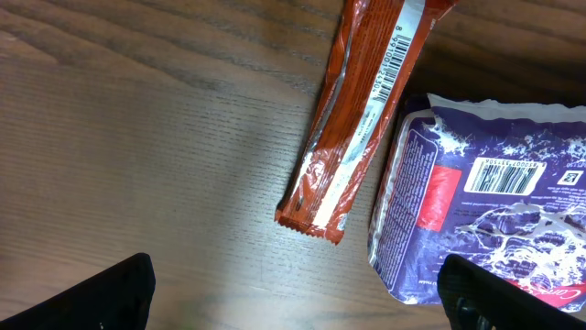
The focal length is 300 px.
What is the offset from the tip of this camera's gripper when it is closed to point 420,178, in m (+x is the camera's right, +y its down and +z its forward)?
(0.065, -0.027, 0.055)

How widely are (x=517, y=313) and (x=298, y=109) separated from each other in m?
0.15

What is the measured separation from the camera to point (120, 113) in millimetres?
193

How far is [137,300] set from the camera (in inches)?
3.56

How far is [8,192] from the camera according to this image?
228 millimetres

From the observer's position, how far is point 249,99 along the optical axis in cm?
18.5

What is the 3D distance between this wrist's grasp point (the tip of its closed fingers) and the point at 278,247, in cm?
15.4

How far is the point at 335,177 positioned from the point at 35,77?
0.643 ft

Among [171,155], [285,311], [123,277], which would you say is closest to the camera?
[123,277]

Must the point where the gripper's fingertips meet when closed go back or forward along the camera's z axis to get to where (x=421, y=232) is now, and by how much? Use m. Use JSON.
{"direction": "forward", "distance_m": 0.067}

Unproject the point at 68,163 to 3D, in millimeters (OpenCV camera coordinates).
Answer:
(-165, -1, 213)

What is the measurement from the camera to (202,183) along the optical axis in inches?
8.56

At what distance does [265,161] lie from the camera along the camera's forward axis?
0.677 ft

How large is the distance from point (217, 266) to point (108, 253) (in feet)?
0.31

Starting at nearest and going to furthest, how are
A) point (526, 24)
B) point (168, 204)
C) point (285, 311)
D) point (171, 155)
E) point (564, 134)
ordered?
point (564, 134)
point (526, 24)
point (171, 155)
point (168, 204)
point (285, 311)

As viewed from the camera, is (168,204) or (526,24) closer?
(526,24)

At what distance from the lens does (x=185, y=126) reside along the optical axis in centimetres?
19.6

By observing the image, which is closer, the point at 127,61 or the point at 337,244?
the point at 127,61

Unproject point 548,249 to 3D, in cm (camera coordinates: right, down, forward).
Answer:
(13.6, 4.5, 15.8)

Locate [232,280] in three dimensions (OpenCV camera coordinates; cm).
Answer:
(-5.7, 10.4, 26.8)

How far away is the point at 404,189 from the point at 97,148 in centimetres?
20.4

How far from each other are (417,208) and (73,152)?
23.0 cm

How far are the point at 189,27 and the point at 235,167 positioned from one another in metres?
0.09

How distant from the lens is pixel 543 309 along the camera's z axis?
6.1 centimetres

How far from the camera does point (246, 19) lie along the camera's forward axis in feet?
0.54

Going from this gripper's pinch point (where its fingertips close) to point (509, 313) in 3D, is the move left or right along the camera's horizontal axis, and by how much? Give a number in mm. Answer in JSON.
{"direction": "right", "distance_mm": 48}

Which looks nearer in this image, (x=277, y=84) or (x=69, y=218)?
(x=277, y=84)
